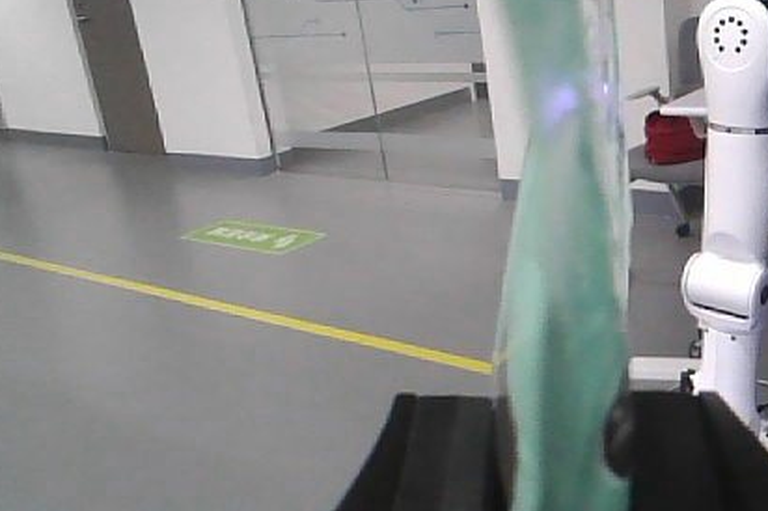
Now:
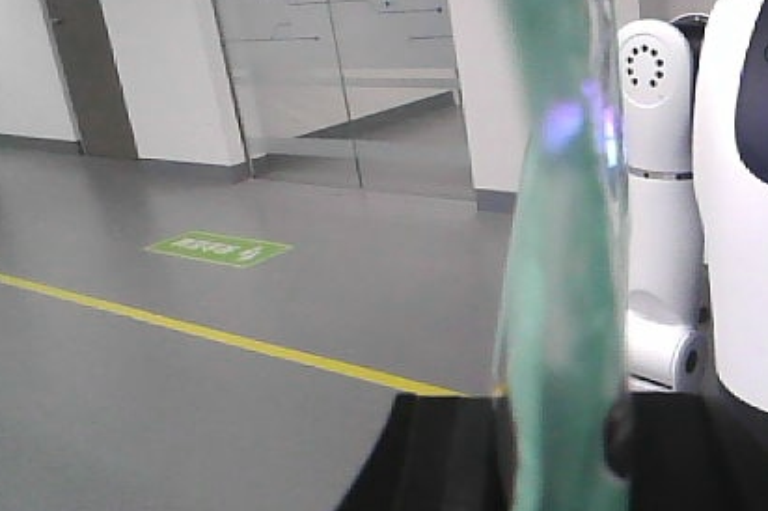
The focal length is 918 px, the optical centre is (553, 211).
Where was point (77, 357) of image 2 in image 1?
[128, 336]
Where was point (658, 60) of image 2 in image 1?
[744, 30]
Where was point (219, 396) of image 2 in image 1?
[270, 371]
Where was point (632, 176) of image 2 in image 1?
[716, 132]
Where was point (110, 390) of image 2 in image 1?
[165, 366]
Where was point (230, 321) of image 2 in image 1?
[273, 303]
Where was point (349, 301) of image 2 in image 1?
[386, 284]
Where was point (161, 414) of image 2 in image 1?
[217, 388]
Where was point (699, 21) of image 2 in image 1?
out of view
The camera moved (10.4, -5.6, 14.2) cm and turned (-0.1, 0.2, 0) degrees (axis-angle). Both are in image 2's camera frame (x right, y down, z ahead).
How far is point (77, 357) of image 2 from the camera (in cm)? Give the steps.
In image 1: (128, 336)
Lens distortion: small
Without the rotation = (128, 336) rotated by (0.1, -0.2, 0) degrees = (124, 335)
Parallax in x = 124 - 77 = 47 px
Pixels from centre = 124 - 553 = -429 px
Depth = (focal length * move right - pixels from centre * move ahead) / parallax = (918 * 10.4 - (-429) * 14.2) / 47 = (9547.2 - (-6091.8)) / 47 = 15639 / 47 = 332.7 cm
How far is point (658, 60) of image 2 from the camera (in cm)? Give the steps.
In image 1: (744, 30)
Lens distortion: small
Without the rotation = (744, 30) rotated by (0.1, -0.2, 0) degrees = (741, 28)
Parallax in x = 741 - 658 = 83 px
Pixels from centre = 741 - 553 = 188 px
Depth = (focal length * move right - pixels from centre * move ahead) / parallax = (918 * 10.4 - 188 * 14.2) / 83 = (9547.2 - 2669.6) / 83 = 6877.6 / 83 = 82.9 cm
